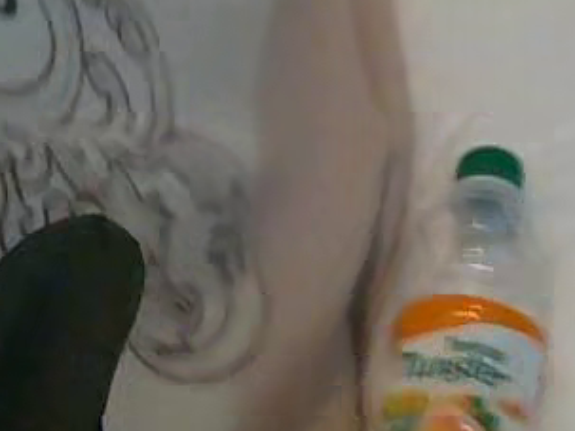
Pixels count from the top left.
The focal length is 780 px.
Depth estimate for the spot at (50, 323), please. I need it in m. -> 0.075 metres.
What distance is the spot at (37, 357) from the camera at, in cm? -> 7.1 centimetres.
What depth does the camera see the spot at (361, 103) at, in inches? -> 15.6 inches.
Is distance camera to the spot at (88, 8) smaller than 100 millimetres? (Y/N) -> N.
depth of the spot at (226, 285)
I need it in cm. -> 24.1 centimetres.
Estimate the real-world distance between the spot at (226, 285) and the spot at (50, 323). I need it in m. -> 0.166 metres.
